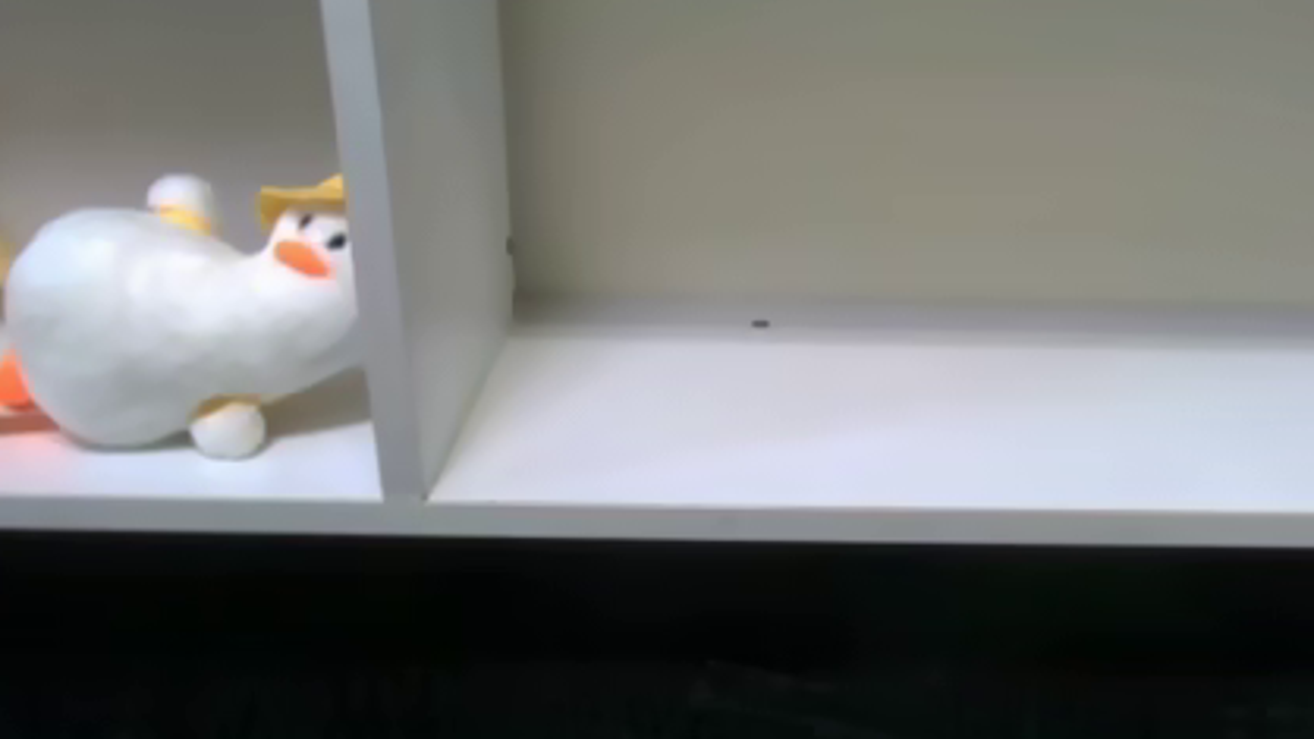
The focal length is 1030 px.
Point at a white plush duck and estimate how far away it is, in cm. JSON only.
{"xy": [171, 331], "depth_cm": 33.0}
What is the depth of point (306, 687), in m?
0.35
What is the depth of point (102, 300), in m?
0.32
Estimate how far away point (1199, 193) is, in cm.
46.2
